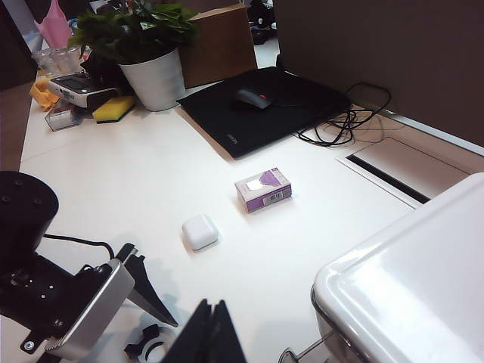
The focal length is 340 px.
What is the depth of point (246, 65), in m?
1.002
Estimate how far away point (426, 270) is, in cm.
20.5
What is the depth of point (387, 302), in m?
0.194
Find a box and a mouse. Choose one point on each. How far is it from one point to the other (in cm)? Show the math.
Box: pixel (266, 188), depth: about 51.4 cm
Mouse: pixel (246, 96), depth: about 75.1 cm
Difference across the image: about 19.8 cm
Depth difference = 75.1 - 51.4 = 23.7 cm
Distance = sqrt(difference across the image^2 + depth difference^2) = sqrt(19.8^2 + 23.7^2) = 30.9 cm
